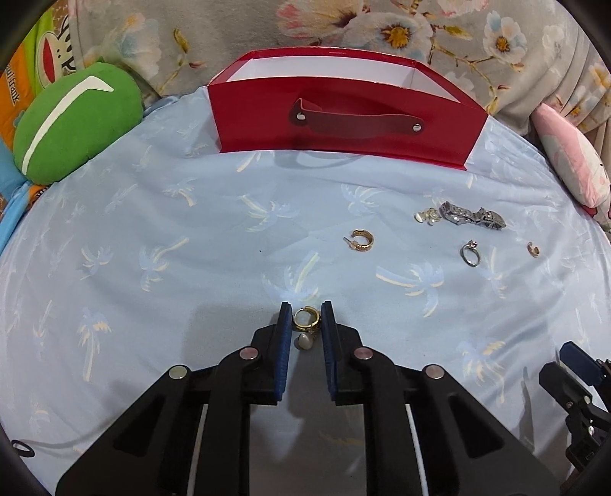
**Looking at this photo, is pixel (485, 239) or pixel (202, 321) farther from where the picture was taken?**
pixel (485, 239)

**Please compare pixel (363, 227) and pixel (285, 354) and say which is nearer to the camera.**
pixel (285, 354)

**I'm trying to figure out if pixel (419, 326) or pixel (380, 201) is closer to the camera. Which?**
pixel (419, 326)

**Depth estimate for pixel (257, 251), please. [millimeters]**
about 160 millimeters

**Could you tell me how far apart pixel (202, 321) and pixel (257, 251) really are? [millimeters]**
about 61 millimeters

